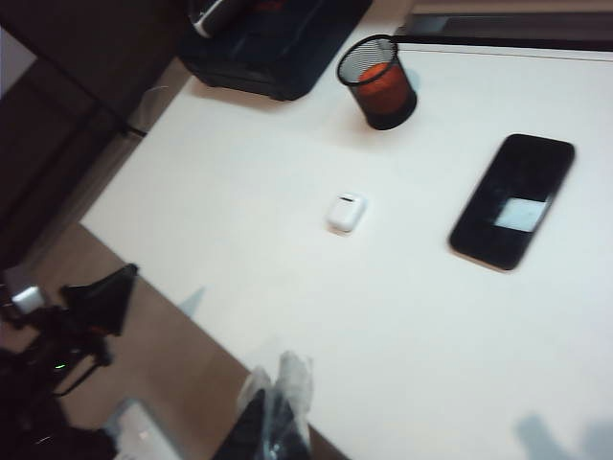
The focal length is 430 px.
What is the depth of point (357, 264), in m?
0.558
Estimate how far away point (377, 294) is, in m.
0.524
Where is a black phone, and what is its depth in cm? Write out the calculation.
Pixel: (510, 203)
Opposite edges: (478, 259), (545, 138)
Span in the image = √((545 − 478)² + (259 − 138)²) = 138 px
True span ≈ 16.3 cm
Distance from the camera = focal length × true span / span in the image = 430 × 16.3 / 138 = 50.8 cm
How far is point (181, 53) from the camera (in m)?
0.924
